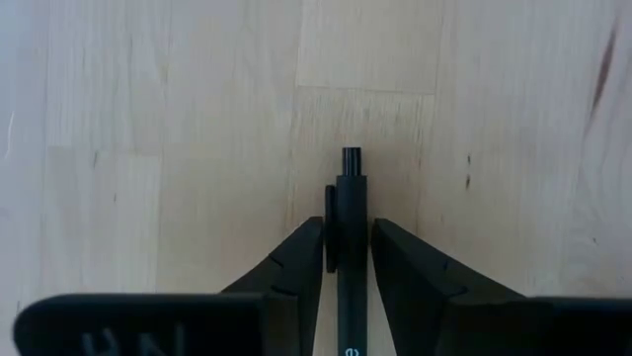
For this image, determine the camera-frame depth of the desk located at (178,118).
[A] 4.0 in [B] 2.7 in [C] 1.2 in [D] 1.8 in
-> A
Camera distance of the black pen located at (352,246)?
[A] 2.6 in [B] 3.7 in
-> B
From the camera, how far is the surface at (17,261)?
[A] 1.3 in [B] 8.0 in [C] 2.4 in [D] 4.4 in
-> D
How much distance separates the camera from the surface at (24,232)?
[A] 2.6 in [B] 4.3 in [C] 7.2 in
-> B
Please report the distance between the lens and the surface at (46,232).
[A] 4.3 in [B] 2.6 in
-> A
